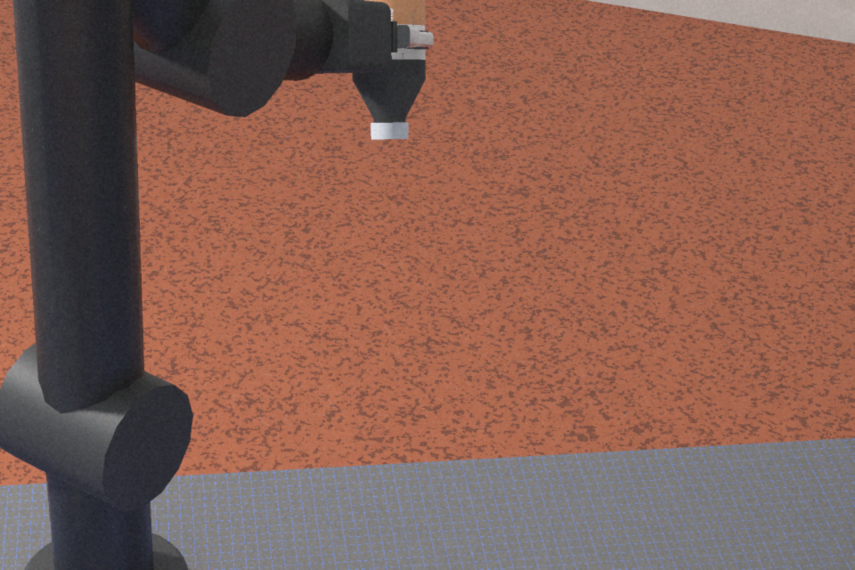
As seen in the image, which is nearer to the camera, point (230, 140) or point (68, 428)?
point (68, 428)

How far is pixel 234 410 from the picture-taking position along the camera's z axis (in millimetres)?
2772

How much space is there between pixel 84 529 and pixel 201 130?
217.9 cm

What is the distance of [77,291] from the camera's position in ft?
4.161

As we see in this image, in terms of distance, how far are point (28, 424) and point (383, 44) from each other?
0.385 metres

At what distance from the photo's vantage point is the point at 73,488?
53.41 inches

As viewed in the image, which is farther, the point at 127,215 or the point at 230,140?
the point at 230,140

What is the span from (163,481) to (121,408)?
3.43 inches

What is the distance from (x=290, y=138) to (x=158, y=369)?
2.490 ft

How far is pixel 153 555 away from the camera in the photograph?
1465 millimetres

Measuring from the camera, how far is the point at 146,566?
1422 mm

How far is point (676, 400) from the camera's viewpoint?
283.3cm

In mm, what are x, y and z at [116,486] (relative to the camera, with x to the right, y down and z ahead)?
(-216, 140, 1326)

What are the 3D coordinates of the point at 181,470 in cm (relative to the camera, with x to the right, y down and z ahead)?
(-34.1, 25.7, 264.8)

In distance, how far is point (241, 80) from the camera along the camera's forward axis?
1.292m

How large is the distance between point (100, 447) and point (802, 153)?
94.86 inches

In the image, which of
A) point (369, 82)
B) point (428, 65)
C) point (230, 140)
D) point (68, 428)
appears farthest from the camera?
point (428, 65)

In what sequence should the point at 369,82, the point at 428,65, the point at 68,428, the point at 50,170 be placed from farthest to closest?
the point at 428,65
the point at 369,82
the point at 68,428
the point at 50,170

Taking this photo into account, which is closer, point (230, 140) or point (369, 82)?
point (369, 82)

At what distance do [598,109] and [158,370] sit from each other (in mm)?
1158

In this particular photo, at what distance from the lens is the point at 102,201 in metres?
1.239

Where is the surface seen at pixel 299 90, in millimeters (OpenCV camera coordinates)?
(-244, -371, 3650)

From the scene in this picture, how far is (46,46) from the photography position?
1.180 meters
